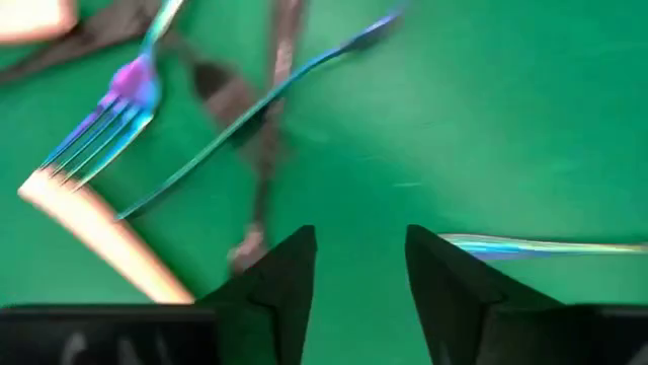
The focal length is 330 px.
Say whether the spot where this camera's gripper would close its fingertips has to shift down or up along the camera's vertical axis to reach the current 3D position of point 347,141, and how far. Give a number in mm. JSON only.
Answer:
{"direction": "up", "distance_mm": 40}

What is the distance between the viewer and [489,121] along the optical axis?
0.539 ft

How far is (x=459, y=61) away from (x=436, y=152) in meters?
0.046

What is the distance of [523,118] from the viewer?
0.537 feet

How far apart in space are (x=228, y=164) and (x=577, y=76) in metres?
0.181

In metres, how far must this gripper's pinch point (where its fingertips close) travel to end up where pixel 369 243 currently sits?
0.067

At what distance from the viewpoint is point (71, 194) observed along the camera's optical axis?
16.2cm

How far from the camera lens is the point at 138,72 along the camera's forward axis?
0.532ft

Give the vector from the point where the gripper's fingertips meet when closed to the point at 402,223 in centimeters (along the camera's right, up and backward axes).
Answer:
(2.8, -0.2, -6.3)

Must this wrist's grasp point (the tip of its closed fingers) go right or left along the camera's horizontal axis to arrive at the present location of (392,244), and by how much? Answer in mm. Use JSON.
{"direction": "right", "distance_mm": 23}

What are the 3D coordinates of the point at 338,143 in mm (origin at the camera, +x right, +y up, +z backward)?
(5, 21, -168)

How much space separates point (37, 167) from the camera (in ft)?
0.568

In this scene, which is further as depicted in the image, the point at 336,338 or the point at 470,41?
the point at 336,338

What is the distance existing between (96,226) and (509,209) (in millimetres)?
213

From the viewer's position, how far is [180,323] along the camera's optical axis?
3.4 cm

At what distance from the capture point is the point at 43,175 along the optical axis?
160 millimetres

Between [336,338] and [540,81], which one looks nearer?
[540,81]

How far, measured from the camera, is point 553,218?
170mm

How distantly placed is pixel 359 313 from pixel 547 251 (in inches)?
4.14

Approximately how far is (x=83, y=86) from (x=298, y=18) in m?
0.116

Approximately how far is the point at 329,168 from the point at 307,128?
24 millimetres

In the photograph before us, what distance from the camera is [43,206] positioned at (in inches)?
6.93

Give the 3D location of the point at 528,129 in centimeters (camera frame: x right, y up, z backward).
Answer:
(10.1, 2.8, -16.4)

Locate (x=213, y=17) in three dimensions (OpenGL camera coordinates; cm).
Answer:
(-5.7, 8.2, -16.1)
